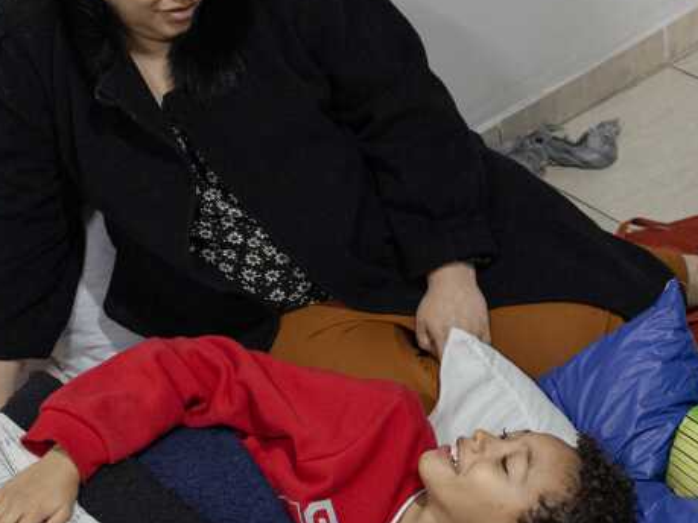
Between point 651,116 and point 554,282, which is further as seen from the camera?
point 651,116

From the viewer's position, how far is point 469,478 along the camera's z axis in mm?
1930

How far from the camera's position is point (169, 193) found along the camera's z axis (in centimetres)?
224

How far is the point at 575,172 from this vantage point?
298 centimetres

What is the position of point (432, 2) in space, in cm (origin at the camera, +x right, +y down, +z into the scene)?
(14, -42, 278)

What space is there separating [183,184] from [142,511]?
1.63ft

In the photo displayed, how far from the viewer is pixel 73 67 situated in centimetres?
217

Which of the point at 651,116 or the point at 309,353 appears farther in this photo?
the point at 651,116

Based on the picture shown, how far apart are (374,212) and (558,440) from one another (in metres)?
0.51

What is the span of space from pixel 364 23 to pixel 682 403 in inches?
26.1

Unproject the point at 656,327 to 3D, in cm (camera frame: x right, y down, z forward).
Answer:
(41, 9, 226)

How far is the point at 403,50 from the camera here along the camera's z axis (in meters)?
2.32

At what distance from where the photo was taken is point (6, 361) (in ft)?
7.80

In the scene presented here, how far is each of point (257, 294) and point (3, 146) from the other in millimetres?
394

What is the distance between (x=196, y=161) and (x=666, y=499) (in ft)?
2.44

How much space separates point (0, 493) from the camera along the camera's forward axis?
1.91 metres

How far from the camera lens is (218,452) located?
1987mm

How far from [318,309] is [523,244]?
0.31m

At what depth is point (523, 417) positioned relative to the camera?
2127 mm

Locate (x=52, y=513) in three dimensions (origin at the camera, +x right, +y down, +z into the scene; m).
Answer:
(-0.33, 0.28, 1.89)
